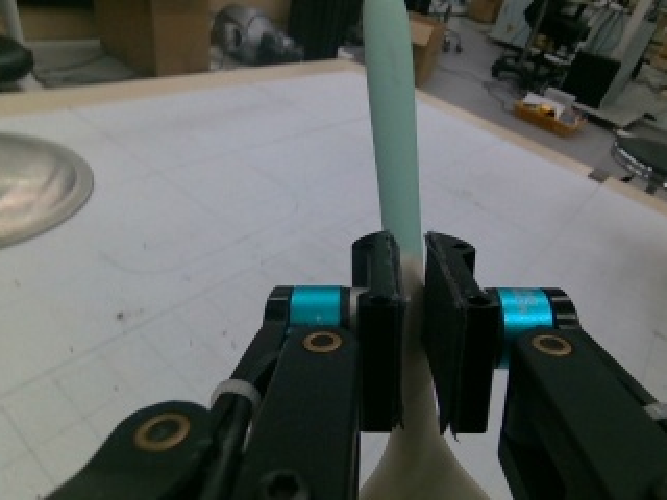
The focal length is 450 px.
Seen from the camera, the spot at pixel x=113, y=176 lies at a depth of 34cm.
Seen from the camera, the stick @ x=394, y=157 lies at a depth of 10cm.
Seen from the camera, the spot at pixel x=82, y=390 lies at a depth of 20cm.
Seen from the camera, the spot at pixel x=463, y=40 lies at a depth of 452cm.
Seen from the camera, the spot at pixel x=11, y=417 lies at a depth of 19cm.
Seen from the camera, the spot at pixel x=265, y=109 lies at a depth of 49cm.
